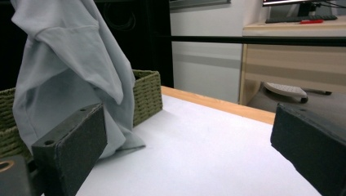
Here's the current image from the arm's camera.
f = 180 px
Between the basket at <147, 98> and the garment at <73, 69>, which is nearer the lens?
the garment
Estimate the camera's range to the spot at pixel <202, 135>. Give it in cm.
41.1 cm
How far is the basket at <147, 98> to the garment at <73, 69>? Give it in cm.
23.1 cm
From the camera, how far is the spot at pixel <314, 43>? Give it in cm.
87.5 cm
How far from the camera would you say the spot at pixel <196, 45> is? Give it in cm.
167.3 cm
